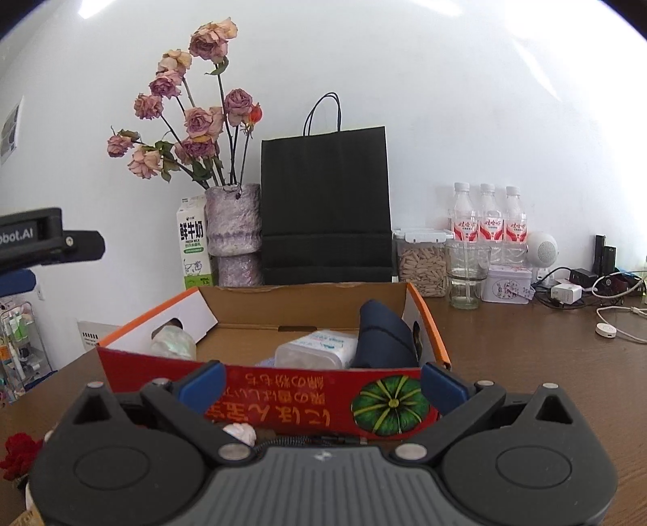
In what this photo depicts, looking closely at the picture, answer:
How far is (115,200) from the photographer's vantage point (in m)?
0.783

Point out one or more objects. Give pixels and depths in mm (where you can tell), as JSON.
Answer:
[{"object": "black paper bag", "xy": [326, 202], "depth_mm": 561}, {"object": "glass jars", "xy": [467, 275]}, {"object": "dark blue pouch", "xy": [382, 336], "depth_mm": 267}, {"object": "wooden table", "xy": [526, 364], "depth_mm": 298}, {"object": "cardboard box", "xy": [283, 376], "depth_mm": 211}, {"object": "dark cord", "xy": [307, 439]}]

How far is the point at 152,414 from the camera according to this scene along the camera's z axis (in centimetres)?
7.4

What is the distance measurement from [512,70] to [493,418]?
0.816m

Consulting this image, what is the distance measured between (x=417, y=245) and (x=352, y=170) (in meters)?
0.187

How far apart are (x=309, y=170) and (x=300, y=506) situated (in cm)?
58.2

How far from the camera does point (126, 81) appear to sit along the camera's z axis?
0.657 meters

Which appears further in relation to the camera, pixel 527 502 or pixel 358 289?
pixel 358 289

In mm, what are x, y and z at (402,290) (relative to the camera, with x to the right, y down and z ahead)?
(110, -2, 414)

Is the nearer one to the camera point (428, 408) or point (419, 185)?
point (428, 408)

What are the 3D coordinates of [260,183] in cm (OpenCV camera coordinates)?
(-14.3, -24.1, 62.9)

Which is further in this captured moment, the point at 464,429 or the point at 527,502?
the point at 464,429

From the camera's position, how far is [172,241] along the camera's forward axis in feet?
2.549

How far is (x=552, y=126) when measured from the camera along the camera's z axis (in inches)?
19.39

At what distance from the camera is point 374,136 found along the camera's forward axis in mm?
496

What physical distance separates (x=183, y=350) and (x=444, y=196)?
0.593 meters

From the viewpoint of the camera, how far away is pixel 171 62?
0.412 m

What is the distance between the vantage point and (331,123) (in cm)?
60.2
